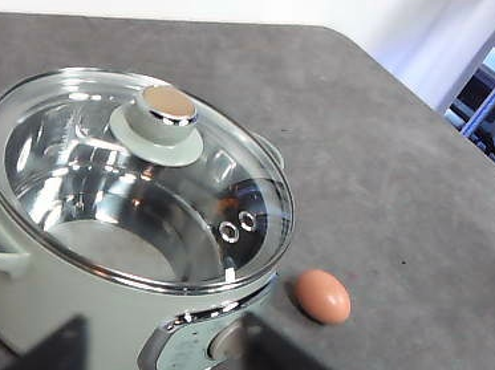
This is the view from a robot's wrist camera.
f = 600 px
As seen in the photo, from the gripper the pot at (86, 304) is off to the left.
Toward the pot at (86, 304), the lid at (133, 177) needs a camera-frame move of 0.02 meters left, 0.09 meters down and 0.17 meters back.
